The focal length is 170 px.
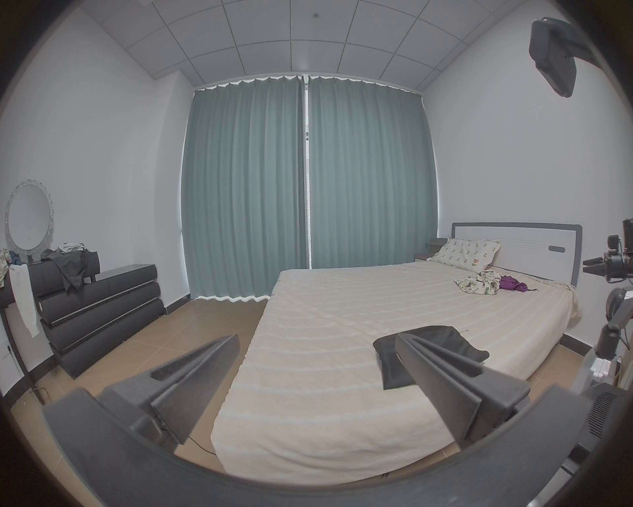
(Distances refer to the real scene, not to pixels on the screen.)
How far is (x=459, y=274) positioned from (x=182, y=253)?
2.85 metres

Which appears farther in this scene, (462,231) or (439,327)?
(462,231)

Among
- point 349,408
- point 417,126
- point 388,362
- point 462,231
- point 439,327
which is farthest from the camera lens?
point 417,126

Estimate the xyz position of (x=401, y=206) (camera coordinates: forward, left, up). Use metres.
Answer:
(1.966, -1.067, 0.595)

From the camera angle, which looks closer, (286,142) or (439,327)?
(439,327)

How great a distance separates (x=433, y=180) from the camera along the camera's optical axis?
1945 mm

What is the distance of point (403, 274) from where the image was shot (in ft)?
4.34

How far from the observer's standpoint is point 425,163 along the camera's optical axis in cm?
190.8

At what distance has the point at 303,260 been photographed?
1.94 m

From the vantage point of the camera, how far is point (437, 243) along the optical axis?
1.95 meters

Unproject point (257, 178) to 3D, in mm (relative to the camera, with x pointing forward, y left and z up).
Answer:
(1778, 657, 847)

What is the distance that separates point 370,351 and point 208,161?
2.34m

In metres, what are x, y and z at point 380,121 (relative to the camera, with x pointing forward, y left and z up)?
(1.794, -0.847, 1.722)

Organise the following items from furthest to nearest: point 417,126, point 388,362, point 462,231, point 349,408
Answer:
point 417,126
point 462,231
point 388,362
point 349,408

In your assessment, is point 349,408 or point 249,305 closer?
point 349,408

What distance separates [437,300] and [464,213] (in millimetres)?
1520

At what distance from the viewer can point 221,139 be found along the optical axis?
1.65 metres

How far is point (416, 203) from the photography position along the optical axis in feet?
6.50

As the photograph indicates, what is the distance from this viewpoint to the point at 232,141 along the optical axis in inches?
65.88

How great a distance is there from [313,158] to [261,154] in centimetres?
59.5

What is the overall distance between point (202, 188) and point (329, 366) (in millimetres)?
2174

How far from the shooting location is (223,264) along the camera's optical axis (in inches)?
73.70

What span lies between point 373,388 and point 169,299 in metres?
2.05
